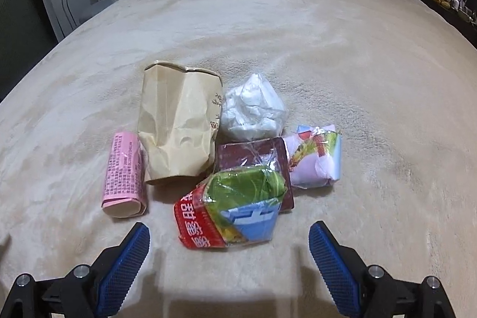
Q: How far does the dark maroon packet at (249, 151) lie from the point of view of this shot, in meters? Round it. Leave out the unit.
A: 0.16
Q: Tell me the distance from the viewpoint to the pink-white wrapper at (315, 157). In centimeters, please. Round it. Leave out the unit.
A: 15
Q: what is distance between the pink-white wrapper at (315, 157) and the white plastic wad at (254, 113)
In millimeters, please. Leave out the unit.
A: 55
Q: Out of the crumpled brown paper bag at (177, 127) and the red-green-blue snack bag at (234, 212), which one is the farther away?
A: crumpled brown paper bag
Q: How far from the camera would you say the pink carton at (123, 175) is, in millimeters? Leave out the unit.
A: 149
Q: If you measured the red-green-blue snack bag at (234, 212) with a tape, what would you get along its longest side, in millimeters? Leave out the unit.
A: 65
